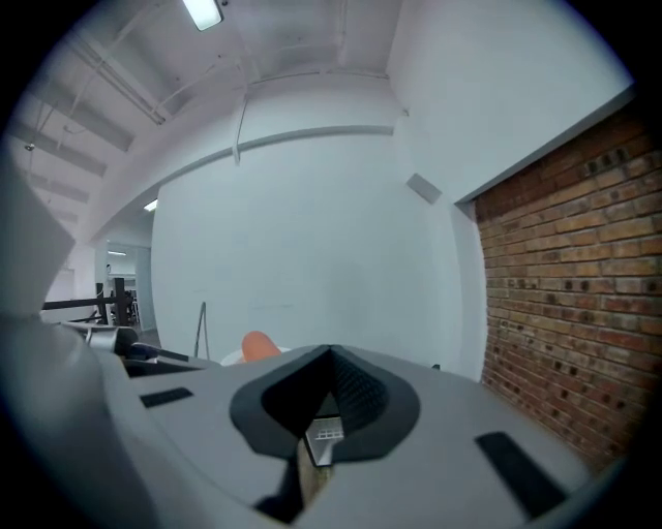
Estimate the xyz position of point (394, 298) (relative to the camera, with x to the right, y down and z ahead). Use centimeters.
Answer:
(37.8, 18.8, 89.5)

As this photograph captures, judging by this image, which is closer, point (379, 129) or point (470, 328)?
point (470, 328)

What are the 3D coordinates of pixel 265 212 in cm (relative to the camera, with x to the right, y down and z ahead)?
(-43.1, -35.4, 93.5)

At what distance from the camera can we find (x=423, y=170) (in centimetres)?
79.1

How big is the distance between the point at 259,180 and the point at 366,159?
76.2 centimetres

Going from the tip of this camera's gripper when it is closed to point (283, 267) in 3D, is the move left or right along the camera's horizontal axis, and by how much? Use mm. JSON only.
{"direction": "left", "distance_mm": 281}

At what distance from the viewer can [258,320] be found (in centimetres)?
89.8

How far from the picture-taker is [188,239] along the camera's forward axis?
93.4cm

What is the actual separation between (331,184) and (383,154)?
0.463m

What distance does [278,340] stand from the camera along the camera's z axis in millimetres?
889

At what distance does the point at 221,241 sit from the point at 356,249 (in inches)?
35.30

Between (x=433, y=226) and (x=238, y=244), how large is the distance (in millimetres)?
1292

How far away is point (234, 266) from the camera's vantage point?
91.8 centimetres

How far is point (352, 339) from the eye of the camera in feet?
2.900

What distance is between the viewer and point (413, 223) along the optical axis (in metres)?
0.920

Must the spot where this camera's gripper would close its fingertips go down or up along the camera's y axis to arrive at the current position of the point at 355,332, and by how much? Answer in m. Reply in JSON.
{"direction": "down", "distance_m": 0.337}

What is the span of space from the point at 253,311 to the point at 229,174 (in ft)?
3.378

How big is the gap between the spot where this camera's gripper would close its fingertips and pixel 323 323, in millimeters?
837

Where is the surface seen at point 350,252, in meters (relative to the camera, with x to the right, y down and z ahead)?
(0.107, -0.085, 0.913)

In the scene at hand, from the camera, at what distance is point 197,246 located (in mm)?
930

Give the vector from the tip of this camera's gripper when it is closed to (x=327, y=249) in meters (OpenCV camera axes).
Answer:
(-0.020, -0.156, 0.810)

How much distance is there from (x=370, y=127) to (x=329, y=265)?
1.081 m

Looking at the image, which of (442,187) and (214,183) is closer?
(442,187)

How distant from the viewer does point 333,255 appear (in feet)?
2.997
